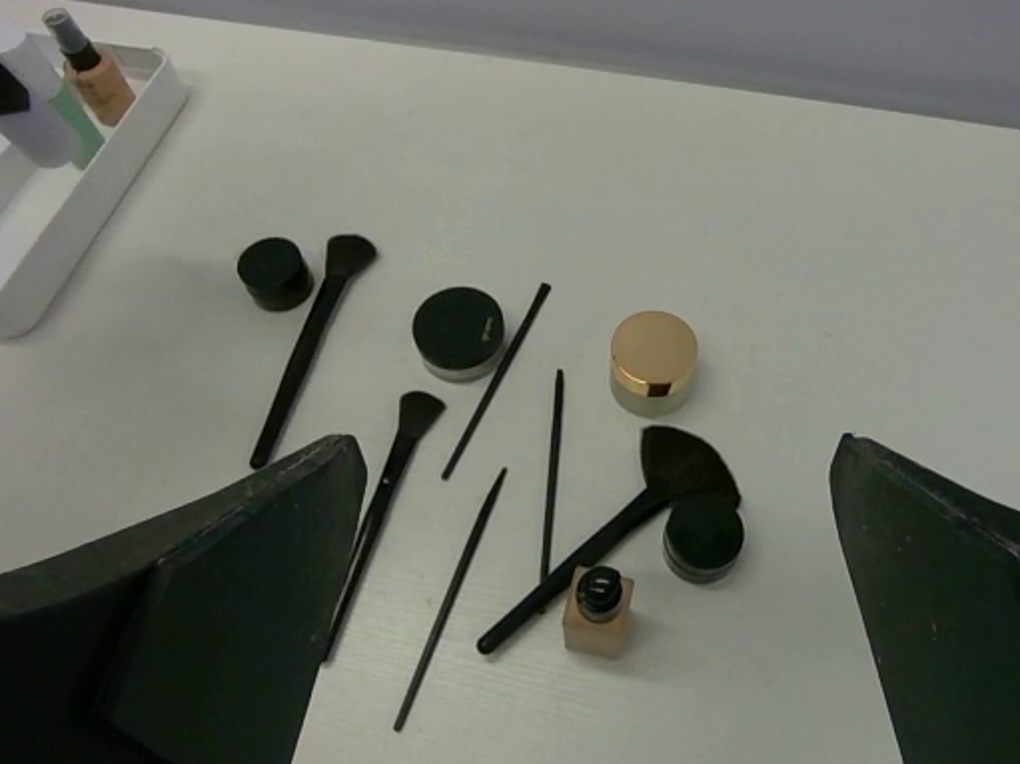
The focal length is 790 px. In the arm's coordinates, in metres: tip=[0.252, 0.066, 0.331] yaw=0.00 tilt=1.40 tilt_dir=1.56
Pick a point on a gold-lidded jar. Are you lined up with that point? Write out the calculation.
Gold-lidded jar: pixel (653, 344)
Going straight down, the gripper lands at: (594, 688)
Gap right in the picture: about 0.038 m
Gap up in the picture: about 0.197 m
Picture right, in the arm's axes = (cos(yaw), sin(yaw)) = (cos(0.00), sin(0.00)) = (1.000, 0.000)
Picture up, in the arm's axes = (-sin(yaw), cos(yaw)) = (0.000, 1.000)
Move = gap right * picture right + gap up * picture up = 0.038 * (1.000, 0.000) + 0.197 * (0.000, 1.000) = (0.038, 0.197) m
Goal = tip + move = (0.252, 0.066) + (0.038, 0.197) = (0.290, 0.263) m
Length of the move = sqrt(0.038^2 + 0.197^2) = 0.201 m
Lined up (within 0.02 m)? 0.201 >= 0.02, so no
